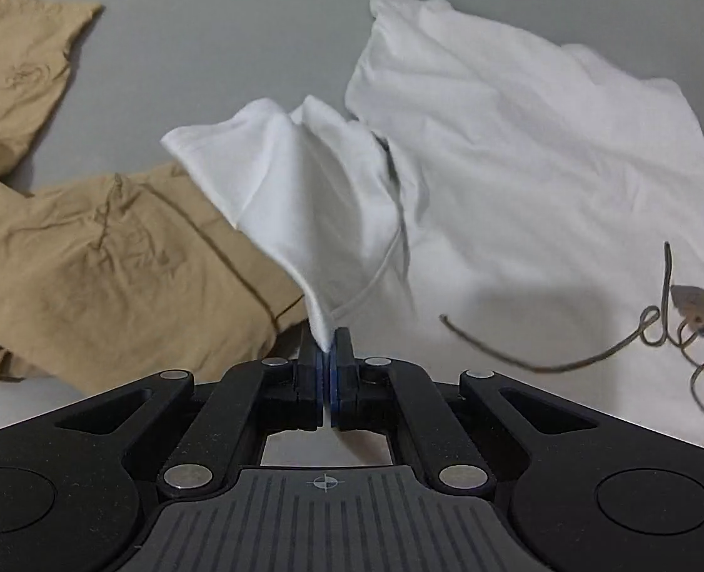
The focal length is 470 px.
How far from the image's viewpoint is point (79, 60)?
0.949 feet

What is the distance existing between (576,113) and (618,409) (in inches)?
11.28

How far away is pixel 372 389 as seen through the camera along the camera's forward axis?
10.6 centimetres

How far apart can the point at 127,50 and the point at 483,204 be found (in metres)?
0.297

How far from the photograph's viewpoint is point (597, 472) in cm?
6.1

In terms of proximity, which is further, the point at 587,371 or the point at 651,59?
the point at 651,59

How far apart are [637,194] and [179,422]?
404 mm

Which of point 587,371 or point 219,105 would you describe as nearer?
point 587,371

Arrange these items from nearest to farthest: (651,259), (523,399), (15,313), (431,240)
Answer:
1. (523,399)
2. (15,313)
3. (431,240)
4. (651,259)

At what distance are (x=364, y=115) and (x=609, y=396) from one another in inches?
9.77

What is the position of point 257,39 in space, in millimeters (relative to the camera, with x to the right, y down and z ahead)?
(-78, -203, 344)

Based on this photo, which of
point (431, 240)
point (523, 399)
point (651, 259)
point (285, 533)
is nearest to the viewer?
point (285, 533)

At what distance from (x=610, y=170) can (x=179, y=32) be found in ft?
1.287

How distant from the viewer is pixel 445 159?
314 mm

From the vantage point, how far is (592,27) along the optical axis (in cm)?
43.3

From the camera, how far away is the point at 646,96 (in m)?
0.435

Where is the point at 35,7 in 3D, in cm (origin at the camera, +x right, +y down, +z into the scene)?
(-29.2, -25.0, 30.0)

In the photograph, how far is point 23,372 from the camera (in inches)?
6.31

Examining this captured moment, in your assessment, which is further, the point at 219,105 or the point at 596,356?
the point at 219,105

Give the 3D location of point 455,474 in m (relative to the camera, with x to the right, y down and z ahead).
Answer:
(0.016, 0.029, 0.065)

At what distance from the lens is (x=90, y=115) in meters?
0.264

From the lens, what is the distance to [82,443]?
66 mm

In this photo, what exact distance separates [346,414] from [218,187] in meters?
0.127
